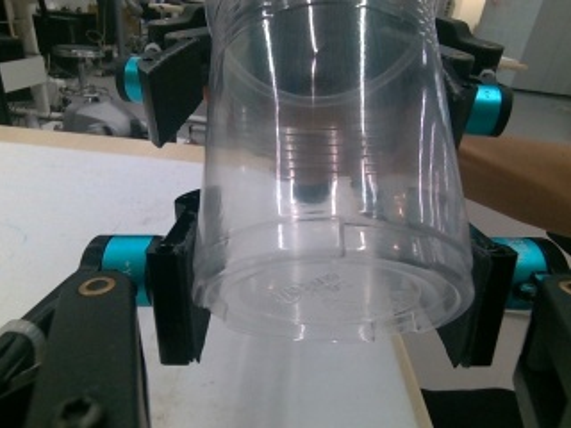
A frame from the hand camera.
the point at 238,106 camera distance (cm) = 8.5
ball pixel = ball not found
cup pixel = 332,197
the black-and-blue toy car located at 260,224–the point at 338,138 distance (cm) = not in the image
